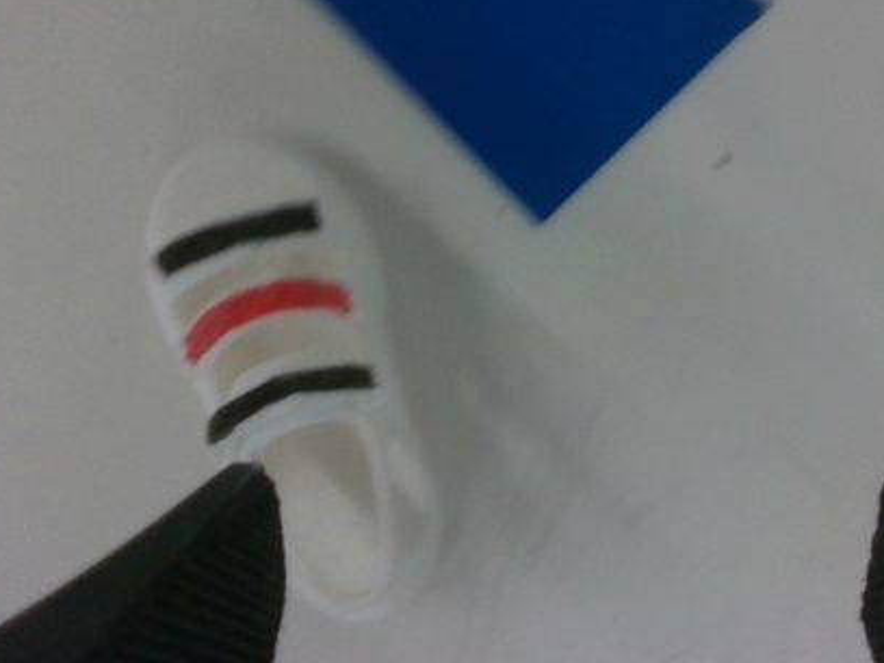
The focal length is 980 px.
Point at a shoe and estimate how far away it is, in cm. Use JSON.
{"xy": [278, 380], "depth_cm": 21.7}
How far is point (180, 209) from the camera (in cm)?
26.0
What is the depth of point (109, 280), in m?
0.261
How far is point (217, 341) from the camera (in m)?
0.226
